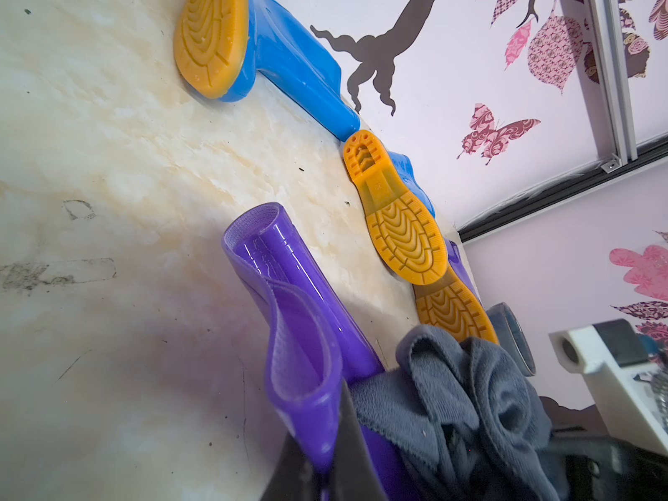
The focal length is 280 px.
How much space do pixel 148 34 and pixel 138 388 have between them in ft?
0.902

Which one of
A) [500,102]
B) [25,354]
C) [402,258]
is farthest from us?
[500,102]

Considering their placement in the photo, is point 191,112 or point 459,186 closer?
point 191,112

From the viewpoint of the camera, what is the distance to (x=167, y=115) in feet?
0.716

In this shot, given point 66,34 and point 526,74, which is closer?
point 66,34

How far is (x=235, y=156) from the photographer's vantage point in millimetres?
262

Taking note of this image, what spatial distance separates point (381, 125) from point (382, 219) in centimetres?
37.4

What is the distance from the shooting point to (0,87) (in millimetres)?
139

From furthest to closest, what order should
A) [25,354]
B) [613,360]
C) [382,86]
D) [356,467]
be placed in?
1. [382,86]
2. [613,360]
3. [25,354]
4. [356,467]

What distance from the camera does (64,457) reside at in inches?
4.44

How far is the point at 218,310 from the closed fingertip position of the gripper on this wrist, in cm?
12.0

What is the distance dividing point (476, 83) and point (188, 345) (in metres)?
0.735

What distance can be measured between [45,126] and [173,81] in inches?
4.61

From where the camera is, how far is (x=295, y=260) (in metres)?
0.153

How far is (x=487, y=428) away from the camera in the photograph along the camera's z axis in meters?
0.185

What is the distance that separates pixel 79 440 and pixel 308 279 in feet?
0.402

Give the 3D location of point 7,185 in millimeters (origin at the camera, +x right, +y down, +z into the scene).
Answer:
(-164, -31, 128)

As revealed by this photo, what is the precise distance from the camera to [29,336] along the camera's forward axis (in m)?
0.117

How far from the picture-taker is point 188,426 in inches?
5.98

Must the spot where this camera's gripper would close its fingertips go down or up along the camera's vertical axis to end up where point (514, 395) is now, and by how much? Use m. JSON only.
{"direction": "down", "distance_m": 0.047}

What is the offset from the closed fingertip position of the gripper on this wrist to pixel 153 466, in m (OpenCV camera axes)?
(-0.083, 0.051, 0.037)

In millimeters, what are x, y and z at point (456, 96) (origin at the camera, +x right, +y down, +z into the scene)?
(278, -331, 649)

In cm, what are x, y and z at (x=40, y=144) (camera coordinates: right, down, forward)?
(-16.5, -5.6, 14.4)

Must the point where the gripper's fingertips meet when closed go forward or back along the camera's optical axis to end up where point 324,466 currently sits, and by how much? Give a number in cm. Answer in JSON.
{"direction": "back", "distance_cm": 2.9}

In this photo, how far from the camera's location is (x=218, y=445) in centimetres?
16.0

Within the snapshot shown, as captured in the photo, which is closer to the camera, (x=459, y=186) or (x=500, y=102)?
(x=500, y=102)

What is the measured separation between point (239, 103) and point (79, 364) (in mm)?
268
